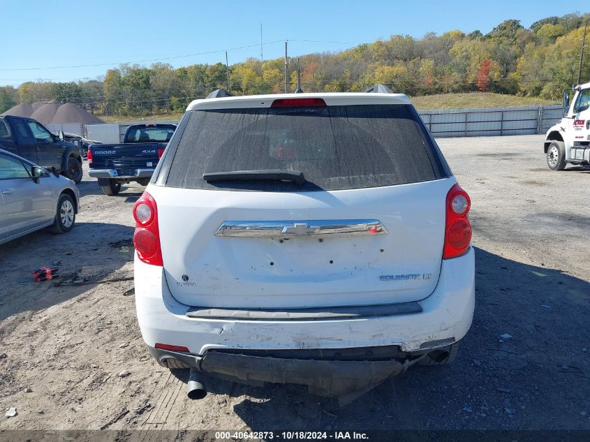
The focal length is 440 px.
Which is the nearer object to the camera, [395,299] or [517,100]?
[395,299]

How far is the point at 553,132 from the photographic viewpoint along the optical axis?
48.0ft

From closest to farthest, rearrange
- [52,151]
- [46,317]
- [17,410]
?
[17,410], [46,317], [52,151]

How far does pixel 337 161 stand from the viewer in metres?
2.48

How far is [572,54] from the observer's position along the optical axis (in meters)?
69.4

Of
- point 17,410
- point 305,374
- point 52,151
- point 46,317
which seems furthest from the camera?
point 52,151

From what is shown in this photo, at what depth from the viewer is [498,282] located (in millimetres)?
4895

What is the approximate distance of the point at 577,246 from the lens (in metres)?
6.21

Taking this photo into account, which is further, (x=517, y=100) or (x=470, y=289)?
(x=517, y=100)

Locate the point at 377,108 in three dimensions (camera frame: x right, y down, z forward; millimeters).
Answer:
(497, -678, 2623)

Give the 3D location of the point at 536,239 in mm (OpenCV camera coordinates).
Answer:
(3680, 277, 6629)

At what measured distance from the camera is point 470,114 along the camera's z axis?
3875cm

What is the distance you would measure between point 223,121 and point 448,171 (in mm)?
1384

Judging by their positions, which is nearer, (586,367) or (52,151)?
(586,367)

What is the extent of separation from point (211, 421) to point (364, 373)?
1.09 meters

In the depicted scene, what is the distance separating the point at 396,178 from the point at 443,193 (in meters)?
0.28

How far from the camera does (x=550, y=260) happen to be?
5633 mm

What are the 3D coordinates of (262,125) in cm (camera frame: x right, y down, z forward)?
(-20, -57, 259)

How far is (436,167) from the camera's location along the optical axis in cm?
253

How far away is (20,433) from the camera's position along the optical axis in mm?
2654

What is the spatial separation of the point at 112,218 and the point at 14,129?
5513 millimetres

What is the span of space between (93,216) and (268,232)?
8222mm

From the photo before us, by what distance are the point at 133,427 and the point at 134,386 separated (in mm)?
462
